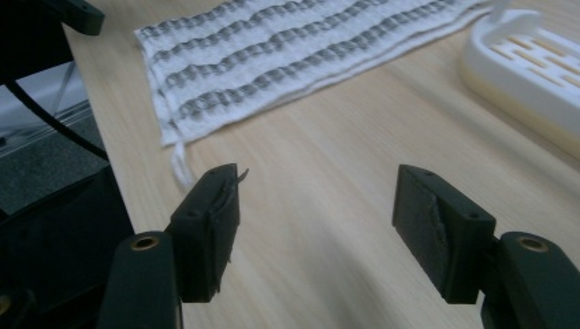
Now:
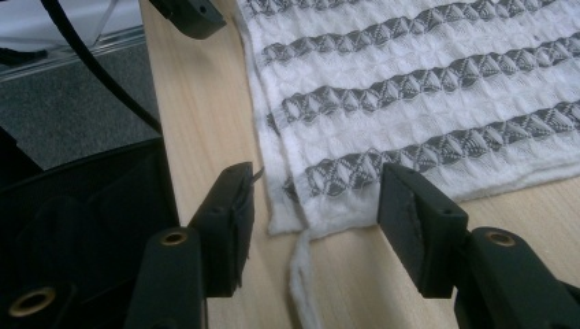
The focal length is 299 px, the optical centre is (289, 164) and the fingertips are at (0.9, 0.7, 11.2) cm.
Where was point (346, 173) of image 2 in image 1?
[202, 103]
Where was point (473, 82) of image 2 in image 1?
[281, 45]
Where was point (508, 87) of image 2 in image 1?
[301, 43]
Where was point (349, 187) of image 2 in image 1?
[203, 109]
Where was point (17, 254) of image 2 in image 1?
out of view
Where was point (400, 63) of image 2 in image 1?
[238, 45]
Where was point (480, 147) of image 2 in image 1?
[282, 75]
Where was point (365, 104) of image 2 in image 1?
[216, 70]
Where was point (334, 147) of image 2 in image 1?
[195, 93]
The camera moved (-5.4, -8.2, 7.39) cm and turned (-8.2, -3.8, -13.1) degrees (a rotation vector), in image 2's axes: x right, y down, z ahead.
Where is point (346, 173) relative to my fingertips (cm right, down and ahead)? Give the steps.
Same point in image 1: (202, 103)
Lens distortion: small
Corrected for the turn = (202, 103) rotated by (8.2, 3.8, 13.1) degrees = (241, 42)
Shift in y = 42 − 173 = -131 px
Pixels from centre = 42 − 164 = -122 px
Depth = (focal length × move down − pixels from centre × move ahead) / shift = (299 × (-8.2) − (-122) × 7.39) / (-131) = (-2451.8 − (-901.58)) / (-131) = -1550.22 / (-131) = 11.8 cm
Right of the camera = (x − centre x) × depth / focal length = (346 − 289) × 11.8 / 299 = 2.2 cm
Down from the camera = (y − centre y) × depth / focal length = (173 − 164) × 11.8 / 299 = 0.4 cm
Offset = (right, down, depth) − fingertips = (2.2, 0.4, 11.8) − (0.9, 0.7, 11.2) = (1.3, -0.3, 0.6) cm
Between the fingers? maybe
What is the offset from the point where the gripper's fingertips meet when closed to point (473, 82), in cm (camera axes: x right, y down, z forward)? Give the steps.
Same point in image 1: (281, 45)
Lens distortion: small
Corrected for the turn = (281, 45) rotated by (8.2, 3.8, 13.1) degrees = (335, -4)
Shift in x = 335 − 473 = -138 px
Pixels from centre = 335 − 289 = 46 px
Depth = (focal length × move right − pixels from centre × move ahead) / shift = (299 × (-5.4) − 46 × 7.39) / (-138) = (-1614.6 − 339.94) / (-138) = -1954.54 / (-138) = 14.2 cm
Right of the camera = (x − centre x) × depth / focal length = (473 − 289) × 14.2 / 299 = 8.7 cm
Down from the camera = (y − centre y) × depth / focal length = (82 − 164) × 14.2 / 299 = -3.9 cm
Offset = (right, down, depth) − fingertips = (8.7, -3.9, 14.2) − (0.9, 0.7, 11.2) = (7.8, -4.6, 3.0) cm
Between the fingers? no
